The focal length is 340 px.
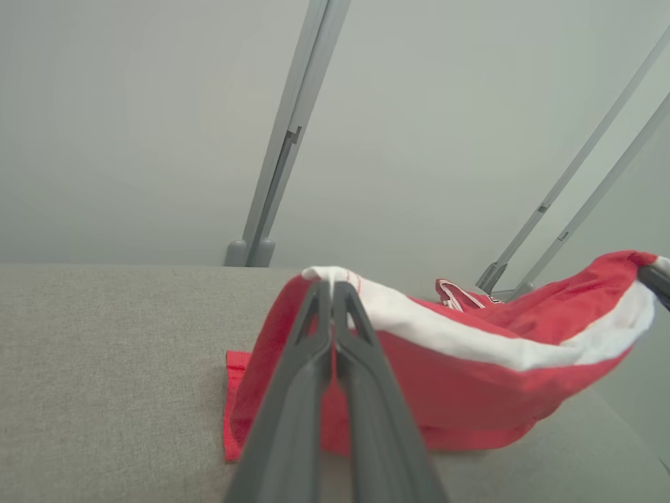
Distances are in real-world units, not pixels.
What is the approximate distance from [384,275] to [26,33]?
35.86 inches

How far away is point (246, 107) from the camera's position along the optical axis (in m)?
0.60

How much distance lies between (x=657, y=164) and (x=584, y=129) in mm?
232

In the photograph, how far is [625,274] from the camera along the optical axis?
21.9 cm

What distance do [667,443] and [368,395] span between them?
1134 millimetres

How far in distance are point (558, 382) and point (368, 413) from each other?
118mm

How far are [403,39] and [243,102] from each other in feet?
1.08

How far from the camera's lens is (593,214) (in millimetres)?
1098

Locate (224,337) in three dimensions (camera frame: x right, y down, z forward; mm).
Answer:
(-109, 85, 333)

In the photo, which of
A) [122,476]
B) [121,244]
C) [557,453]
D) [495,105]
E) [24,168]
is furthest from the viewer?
[495,105]

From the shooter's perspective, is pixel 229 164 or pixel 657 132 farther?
pixel 657 132

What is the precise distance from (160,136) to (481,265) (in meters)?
1.16

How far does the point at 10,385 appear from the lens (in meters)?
0.23

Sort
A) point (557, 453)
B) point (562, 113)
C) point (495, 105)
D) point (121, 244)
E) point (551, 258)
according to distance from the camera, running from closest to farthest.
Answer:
point (557, 453)
point (121, 244)
point (495, 105)
point (562, 113)
point (551, 258)

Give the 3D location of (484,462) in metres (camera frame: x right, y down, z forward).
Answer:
(0.148, 0.209, 0.322)

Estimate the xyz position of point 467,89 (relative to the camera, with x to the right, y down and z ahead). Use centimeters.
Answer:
(30.5, -37.5, 79.1)

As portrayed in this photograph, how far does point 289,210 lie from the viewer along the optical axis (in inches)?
30.45

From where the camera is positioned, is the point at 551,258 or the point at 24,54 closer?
the point at 24,54

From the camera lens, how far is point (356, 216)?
87.2 cm

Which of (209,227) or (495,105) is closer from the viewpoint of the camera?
(209,227)

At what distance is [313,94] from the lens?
0.65 metres

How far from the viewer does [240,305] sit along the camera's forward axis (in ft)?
1.27

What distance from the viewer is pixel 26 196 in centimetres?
51.2
